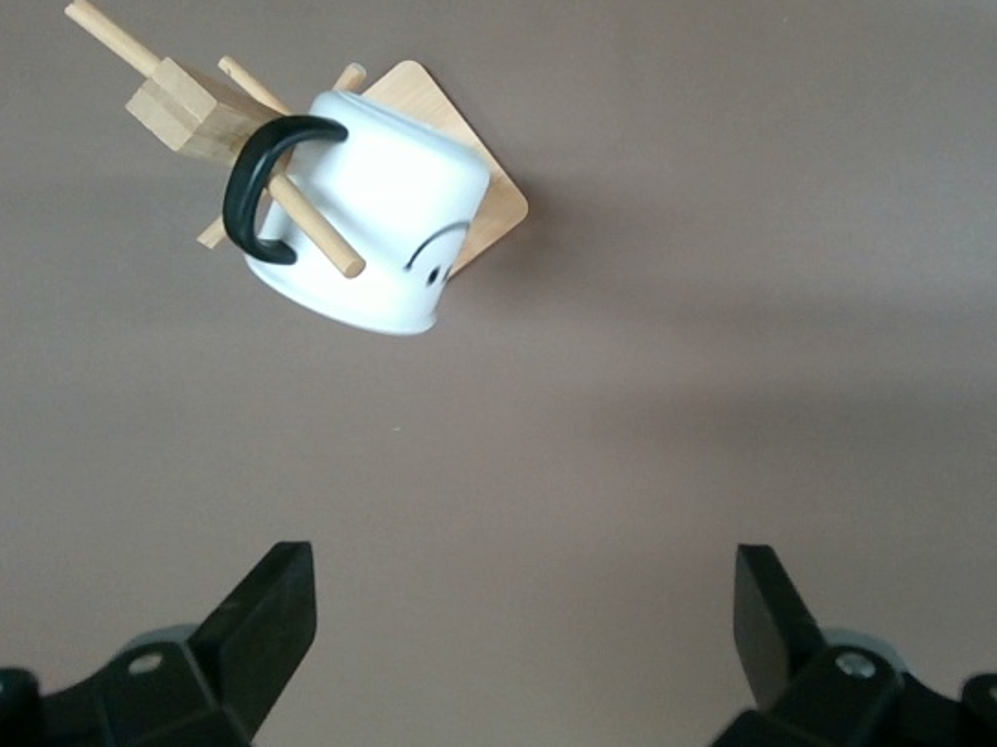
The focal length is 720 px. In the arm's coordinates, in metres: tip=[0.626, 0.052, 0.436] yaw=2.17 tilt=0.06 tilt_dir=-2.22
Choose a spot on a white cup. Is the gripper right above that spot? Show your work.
White cup: pixel (400, 186)
Where the gripper would land: (569, 369)
Offset right in the image ≈ -0.066 m
Offset up in the image ≈ 0.114 m
Image right, in the arm's axes = (cos(yaw), sin(yaw)) = (cos(2.17), sin(2.17)) = (-0.564, 0.826)
Image up, in the arm's axes = (-sin(yaw), cos(yaw)) = (-0.826, -0.564)
Move = offset right × image right + offset up × image up = -0.066 × (-0.564, 0.826) + 0.114 × (-0.826, -0.564) = (-0.057, -0.119) m
Target = tip + move = (0.626, 0.052) + (-0.057, -0.119) = (0.569, -0.067) m
Length of the move = √((-0.057)² + (-0.119)²) = 0.132 m
Lined up (within 0.02 m)? 0.132 ≥ 0.02, so no
